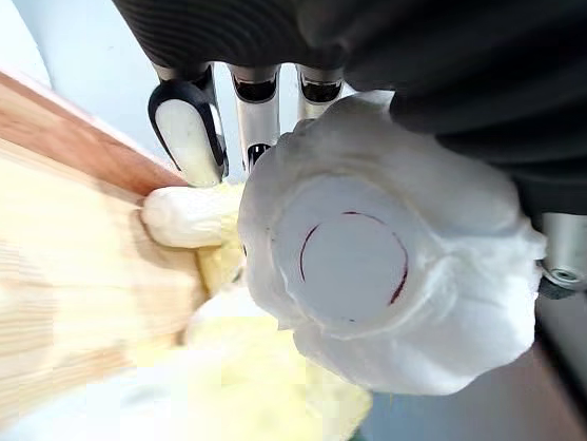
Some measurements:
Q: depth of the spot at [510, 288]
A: Its depth is about 0.075 m.
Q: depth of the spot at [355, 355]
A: Its depth is about 0.086 m.
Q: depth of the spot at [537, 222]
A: Its depth is about 0.076 m.
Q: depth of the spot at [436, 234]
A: Its depth is about 0.073 m.
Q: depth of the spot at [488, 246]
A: Its depth is about 0.073 m.
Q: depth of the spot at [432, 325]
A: Its depth is about 0.077 m.
